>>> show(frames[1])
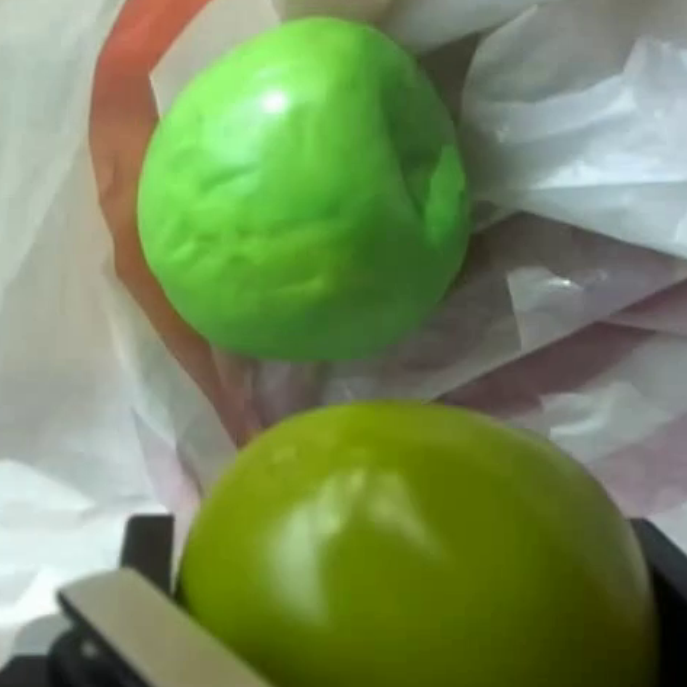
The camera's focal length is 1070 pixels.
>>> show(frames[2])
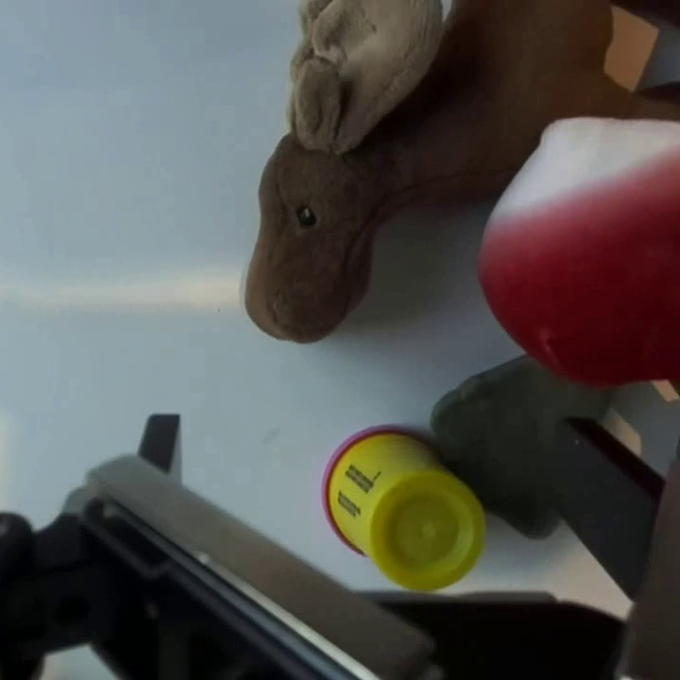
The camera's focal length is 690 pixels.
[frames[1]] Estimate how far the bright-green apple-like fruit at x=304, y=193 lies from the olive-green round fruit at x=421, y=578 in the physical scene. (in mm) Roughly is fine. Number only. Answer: 110
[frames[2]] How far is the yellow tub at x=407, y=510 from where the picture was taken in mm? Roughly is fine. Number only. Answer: 218
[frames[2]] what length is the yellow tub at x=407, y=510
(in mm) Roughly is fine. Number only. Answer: 66
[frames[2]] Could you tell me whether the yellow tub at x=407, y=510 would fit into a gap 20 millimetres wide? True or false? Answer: False
